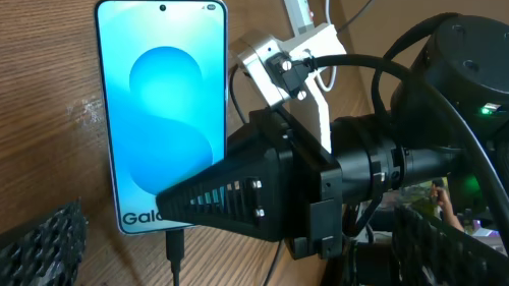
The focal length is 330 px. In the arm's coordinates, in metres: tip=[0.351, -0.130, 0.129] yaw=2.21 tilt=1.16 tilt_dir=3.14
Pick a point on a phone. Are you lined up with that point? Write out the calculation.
Phone: pixel (161, 33)
Where the gripper would land if lowered vertically: (21, 222)
Offset right in the picture ≈ 0.005 m
Offset up in the picture ≈ 0.086 m
Picture right, in the arm's axes = (cos(yaw), sin(yaw)) = (cos(2.21), sin(2.21)) = (-0.597, 0.803)
Picture up, in the arm's axes = (-sin(yaw), cos(yaw)) = (-0.803, -0.597)
Move = offset right * picture right + offset up * picture up = 0.005 * (-0.597, 0.803) + 0.086 * (-0.803, -0.597) = (-0.072, -0.047) m
Goal = tip + move = (0.351, -0.130) + (-0.072, -0.047) = (0.279, -0.177) m
Distance to move = sqrt((-0.072)^2 + (-0.047)^2) = 0.086 m
Lined up (within 0.02 m)? 0.086 >= 0.02, so no
